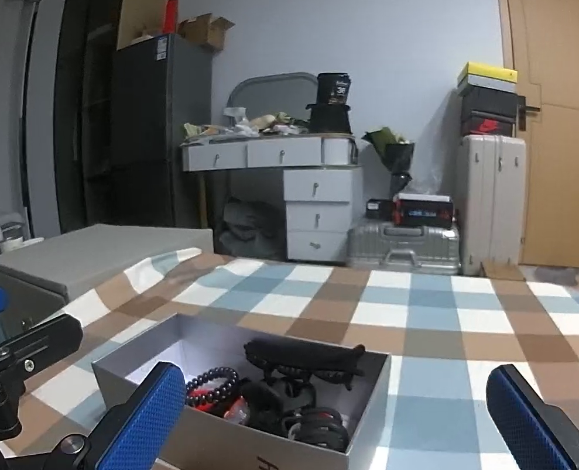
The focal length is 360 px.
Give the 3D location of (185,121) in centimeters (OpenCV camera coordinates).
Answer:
(-63.9, -68.8, 206.1)

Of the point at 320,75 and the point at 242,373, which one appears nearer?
the point at 242,373

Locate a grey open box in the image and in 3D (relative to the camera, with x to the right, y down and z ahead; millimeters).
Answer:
(269,464), at (-13, 111, 152)

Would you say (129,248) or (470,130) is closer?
(129,248)

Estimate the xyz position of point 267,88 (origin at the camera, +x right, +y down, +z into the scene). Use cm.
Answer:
(-15.2, -90.7, 210.7)

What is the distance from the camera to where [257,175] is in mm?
2244

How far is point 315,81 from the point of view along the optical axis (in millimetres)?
1998

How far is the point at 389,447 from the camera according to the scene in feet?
0.670

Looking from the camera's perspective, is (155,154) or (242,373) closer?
(242,373)

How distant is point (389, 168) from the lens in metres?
1.866

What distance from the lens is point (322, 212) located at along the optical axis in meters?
1.758

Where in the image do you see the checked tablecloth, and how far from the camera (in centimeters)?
(445, 323), 37.4 centimeters

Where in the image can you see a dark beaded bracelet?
(211, 384)

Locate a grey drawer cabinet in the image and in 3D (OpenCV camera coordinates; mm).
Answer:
(93,253), at (-351, 27, 578)

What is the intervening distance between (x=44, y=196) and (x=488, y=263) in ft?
10.516

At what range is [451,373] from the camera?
28.1 cm

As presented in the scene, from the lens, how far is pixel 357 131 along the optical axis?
2.042m

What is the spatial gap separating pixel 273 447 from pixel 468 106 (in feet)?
5.984

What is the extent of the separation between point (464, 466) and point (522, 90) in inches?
85.39

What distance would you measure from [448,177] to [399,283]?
1.641 meters

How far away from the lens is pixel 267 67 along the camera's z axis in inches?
84.31
